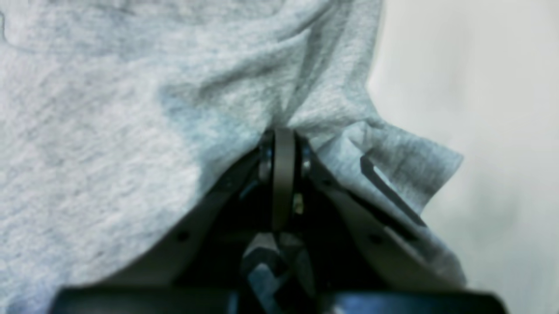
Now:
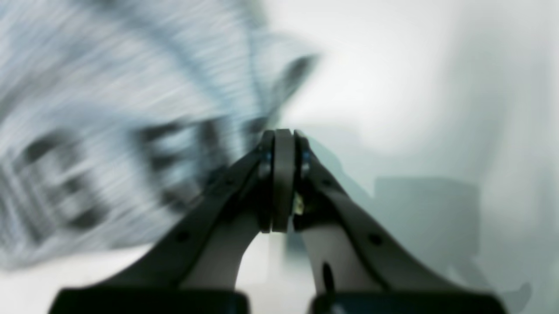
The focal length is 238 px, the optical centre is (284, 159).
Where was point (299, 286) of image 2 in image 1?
out of view
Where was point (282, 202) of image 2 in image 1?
on the gripper
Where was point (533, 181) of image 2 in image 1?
out of view
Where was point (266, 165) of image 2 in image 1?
on the gripper
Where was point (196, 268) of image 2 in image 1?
on the gripper
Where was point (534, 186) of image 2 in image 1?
out of view
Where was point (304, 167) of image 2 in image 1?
on the gripper
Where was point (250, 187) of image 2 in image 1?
on the gripper
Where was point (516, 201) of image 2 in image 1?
out of view
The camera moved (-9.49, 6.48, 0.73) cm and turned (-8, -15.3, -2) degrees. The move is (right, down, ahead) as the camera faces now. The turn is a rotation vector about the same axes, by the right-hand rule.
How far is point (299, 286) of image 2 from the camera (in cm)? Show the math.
Match in image 1: out of view, so can't triangulate
Depth by eye ≈ 13.2 cm
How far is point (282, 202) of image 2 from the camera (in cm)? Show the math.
Match in image 1: it moves with the camera, so can't triangulate
Depth by eye ≈ 9.8 cm
